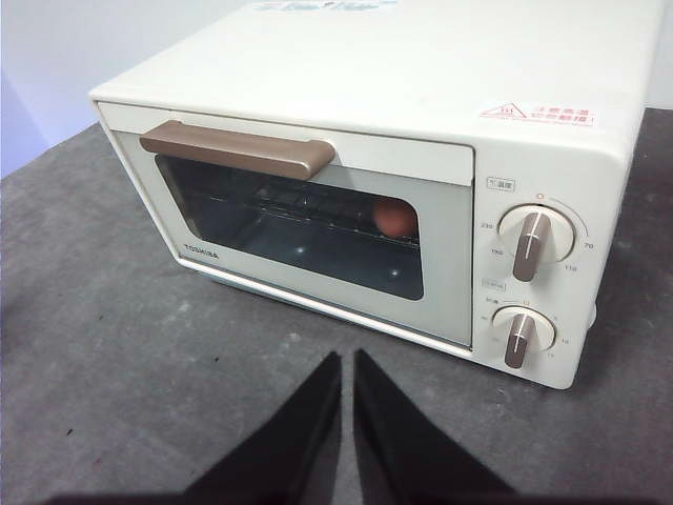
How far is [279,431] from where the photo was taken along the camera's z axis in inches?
3.20

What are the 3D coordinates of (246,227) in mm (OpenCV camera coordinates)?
(-104, -24, 499)

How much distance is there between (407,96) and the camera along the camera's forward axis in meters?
0.27

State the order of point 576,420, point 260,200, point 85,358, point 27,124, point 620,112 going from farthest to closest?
point 27,124 > point 260,200 > point 85,358 > point 576,420 > point 620,112

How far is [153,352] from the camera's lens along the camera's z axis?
16.52 inches

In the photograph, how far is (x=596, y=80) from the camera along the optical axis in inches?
9.63

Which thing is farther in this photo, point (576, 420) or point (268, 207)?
point (268, 207)

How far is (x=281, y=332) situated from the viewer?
416 millimetres

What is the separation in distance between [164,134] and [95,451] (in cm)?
24.0

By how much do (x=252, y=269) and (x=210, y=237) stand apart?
6.0cm

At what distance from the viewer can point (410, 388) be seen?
13.96 inches

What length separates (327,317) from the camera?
1.382 ft

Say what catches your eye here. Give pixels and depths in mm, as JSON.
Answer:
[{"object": "oven", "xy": [368, 179], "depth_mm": 276}, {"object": "egg", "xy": [393, 218], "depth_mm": 311}]

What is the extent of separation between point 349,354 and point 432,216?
162 millimetres

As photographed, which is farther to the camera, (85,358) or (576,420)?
(85,358)

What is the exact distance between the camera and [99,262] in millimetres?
531

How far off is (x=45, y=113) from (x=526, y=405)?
121.8 cm

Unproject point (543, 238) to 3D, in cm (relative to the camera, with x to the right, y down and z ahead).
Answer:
(9.5, -0.6, 22.8)
